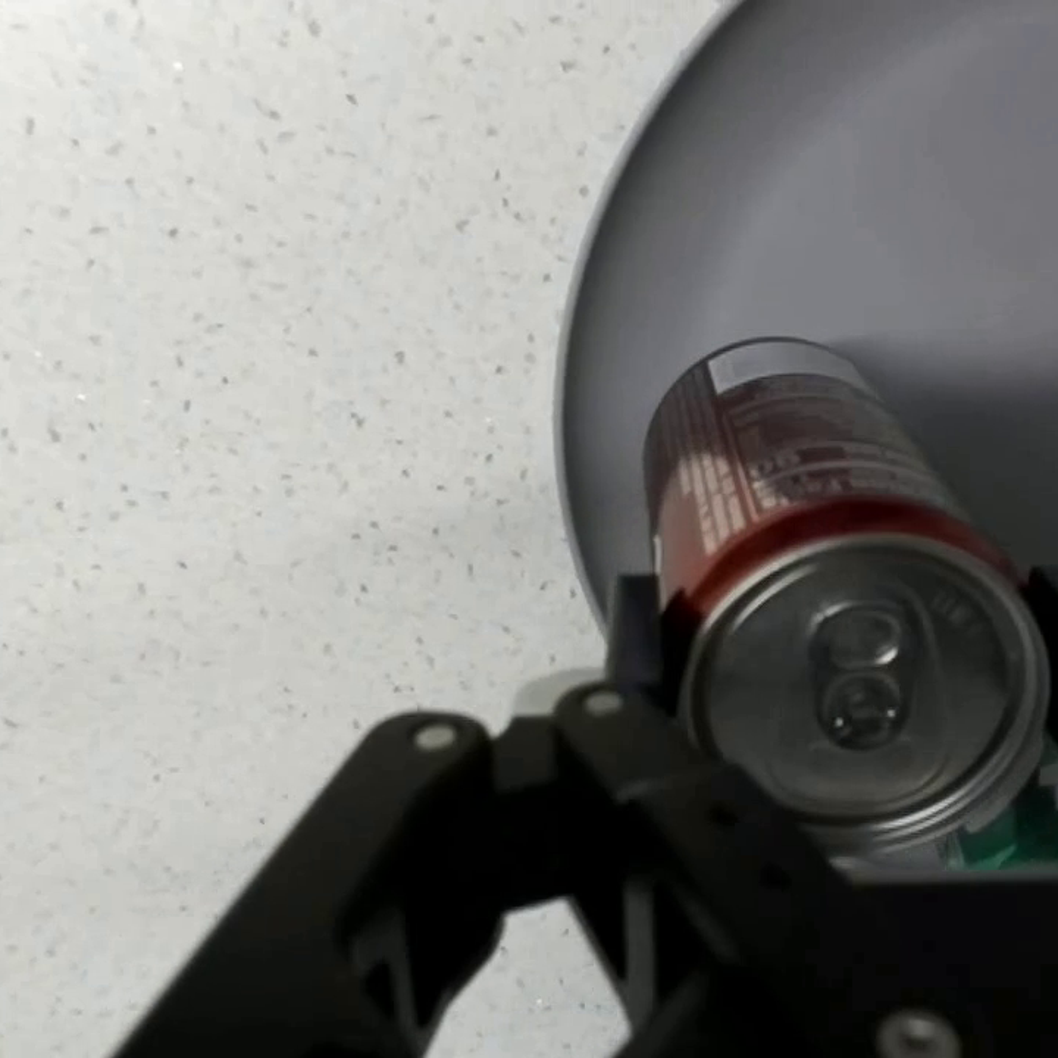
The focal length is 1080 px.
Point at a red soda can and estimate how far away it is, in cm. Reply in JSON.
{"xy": [853, 629], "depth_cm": 15.0}
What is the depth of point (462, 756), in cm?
11.4
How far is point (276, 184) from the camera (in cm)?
25.5
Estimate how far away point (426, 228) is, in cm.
25.7
